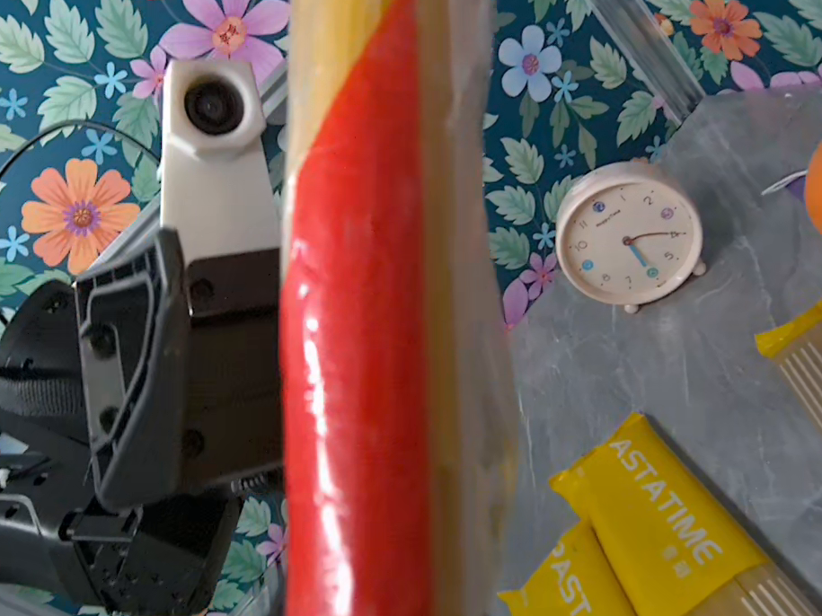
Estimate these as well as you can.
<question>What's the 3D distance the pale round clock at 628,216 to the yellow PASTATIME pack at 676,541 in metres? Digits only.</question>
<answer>0.264</answer>
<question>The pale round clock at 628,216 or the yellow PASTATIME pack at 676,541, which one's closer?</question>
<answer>yellow PASTATIME pack</answer>
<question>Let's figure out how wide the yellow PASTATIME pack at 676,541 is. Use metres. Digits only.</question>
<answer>0.075</answer>
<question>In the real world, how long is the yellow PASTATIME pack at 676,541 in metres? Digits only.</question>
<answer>0.125</answer>
